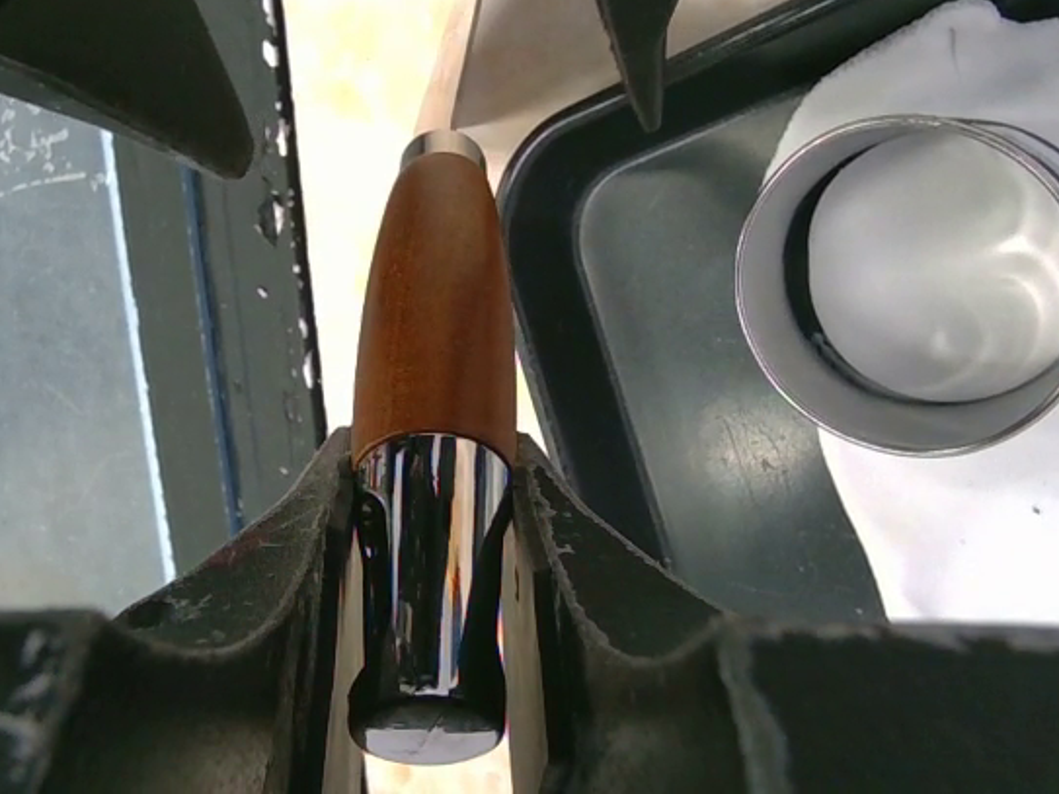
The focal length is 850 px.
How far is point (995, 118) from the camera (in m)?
0.185
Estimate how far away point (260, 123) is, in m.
0.338
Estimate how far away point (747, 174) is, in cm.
22.3
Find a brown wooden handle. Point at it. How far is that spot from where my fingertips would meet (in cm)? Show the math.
Where the fingertips would meet: pixel (442, 448), depth ≈ 14.9 cm
Brown wooden handle: pixel (437, 326), depth ≈ 12.5 cm
Forward = object depth − fingertip depth = 12.5 − 14.9 = -2.4 cm
Right of the fingertips ≈ 0.0 cm
Down from the fingertips ≈ -2.1 cm
Total distance = √(forward² + right² + down²) = √((-2.4)² + 0.0² + (-2.1)²) = 3.2 cm
